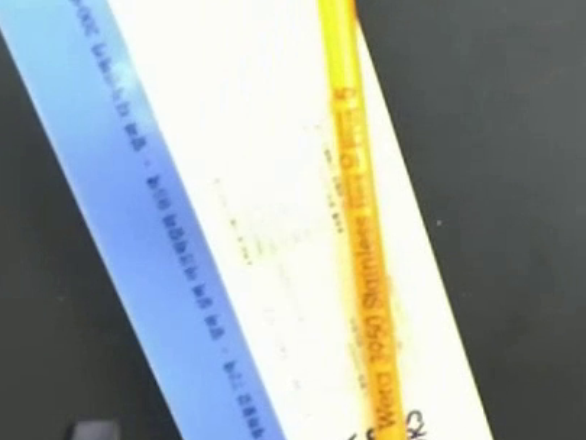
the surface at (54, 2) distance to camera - 23.4 centimetres
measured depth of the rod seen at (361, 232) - 24.8 centimetres
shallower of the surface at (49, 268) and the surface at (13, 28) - the surface at (13, 28)
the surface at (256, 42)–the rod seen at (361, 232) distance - 4.9 centimetres
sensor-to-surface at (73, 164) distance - 24.5 centimetres
